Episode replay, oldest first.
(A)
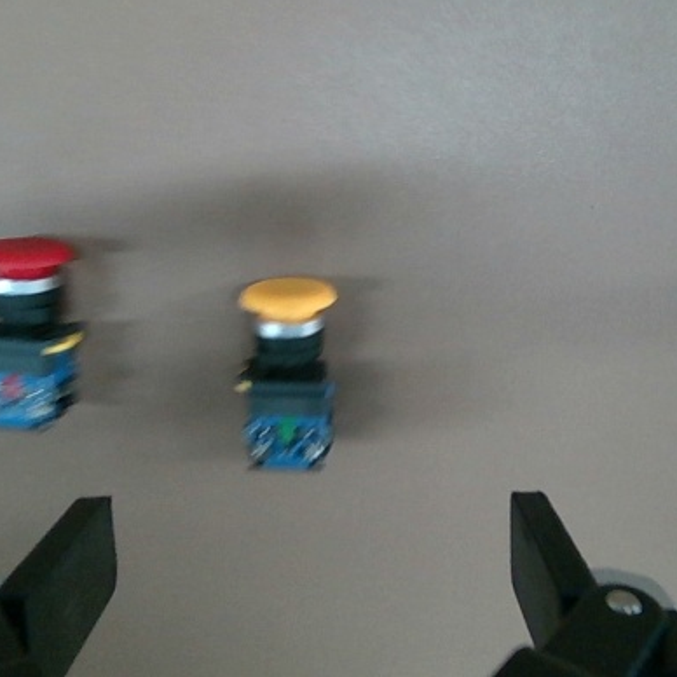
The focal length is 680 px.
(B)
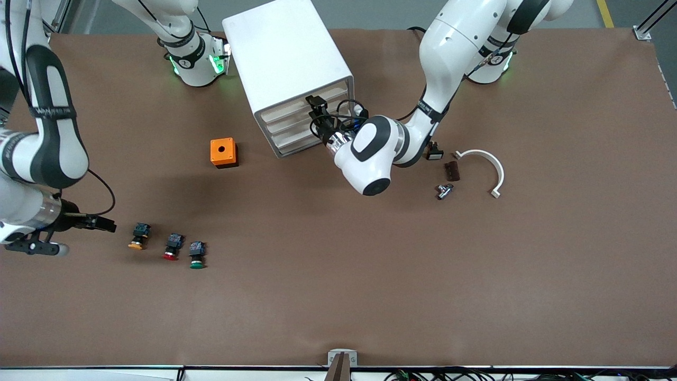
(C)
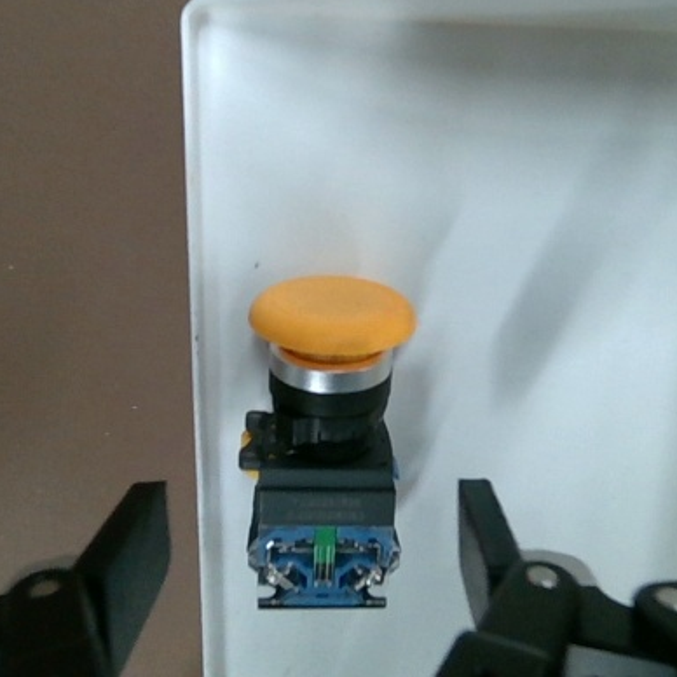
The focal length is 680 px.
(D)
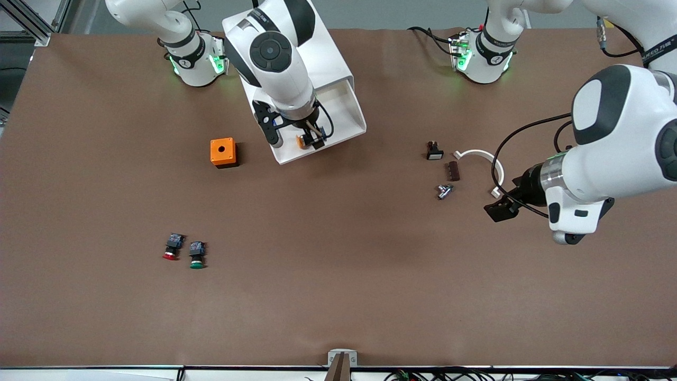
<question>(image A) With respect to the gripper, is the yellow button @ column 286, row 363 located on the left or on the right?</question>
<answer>left</answer>
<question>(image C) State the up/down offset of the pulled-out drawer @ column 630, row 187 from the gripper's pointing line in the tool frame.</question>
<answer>up by 3.0 inches</answer>
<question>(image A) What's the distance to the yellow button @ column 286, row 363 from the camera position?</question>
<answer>11.2 inches</answer>
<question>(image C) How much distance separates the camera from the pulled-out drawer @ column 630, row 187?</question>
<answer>7.8 inches</answer>
